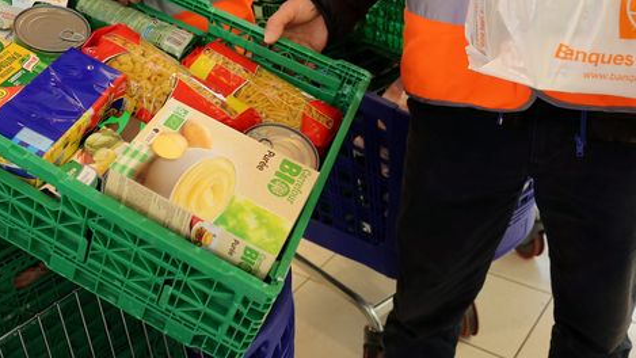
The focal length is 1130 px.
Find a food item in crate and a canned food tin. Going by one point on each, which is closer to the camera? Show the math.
Food item in crate: at (213, 185), depth ≈ 121.6 cm
Canned food tin: at (50, 29), depth ≈ 144.8 cm
Comparison: 121.6 < 144.8
Closer: food item in crate
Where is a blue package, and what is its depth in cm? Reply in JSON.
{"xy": [60, 106], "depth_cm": 126.6}
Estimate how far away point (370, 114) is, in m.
1.747
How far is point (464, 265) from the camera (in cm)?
161.0
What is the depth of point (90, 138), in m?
1.270
